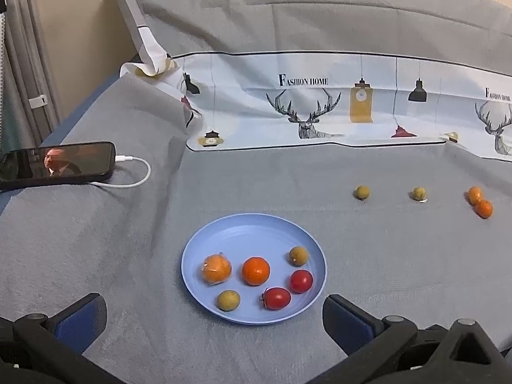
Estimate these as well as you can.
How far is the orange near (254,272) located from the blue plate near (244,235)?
8.7 centimeters
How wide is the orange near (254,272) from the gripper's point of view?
3.7 centimeters
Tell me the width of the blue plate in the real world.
19.6 centimeters
